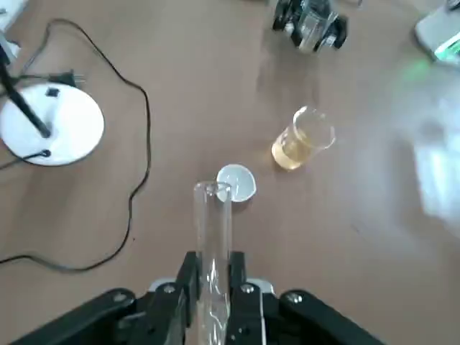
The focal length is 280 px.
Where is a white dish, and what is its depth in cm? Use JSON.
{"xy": [237, 175], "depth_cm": 47.6}
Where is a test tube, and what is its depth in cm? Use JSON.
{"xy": [213, 195], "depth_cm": 14.4}
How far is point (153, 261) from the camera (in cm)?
40.8
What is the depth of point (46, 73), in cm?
45.7
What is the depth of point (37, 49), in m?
0.47
